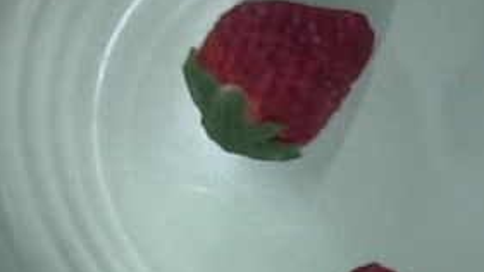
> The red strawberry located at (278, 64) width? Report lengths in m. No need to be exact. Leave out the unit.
0.03
